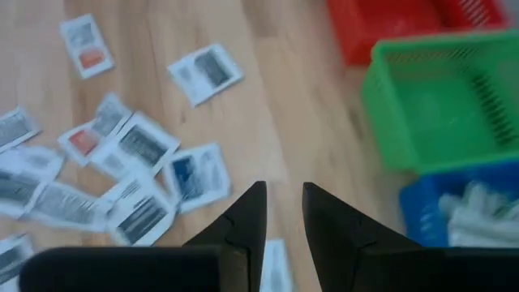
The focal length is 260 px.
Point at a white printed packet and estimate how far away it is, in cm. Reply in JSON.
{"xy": [206, 72], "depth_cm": 25.7}
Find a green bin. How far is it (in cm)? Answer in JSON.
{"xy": [440, 90], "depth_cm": 27.9}
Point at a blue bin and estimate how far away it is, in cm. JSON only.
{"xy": [426, 221], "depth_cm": 20.3}
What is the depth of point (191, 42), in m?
0.265
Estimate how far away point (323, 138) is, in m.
0.253
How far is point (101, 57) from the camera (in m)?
0.249
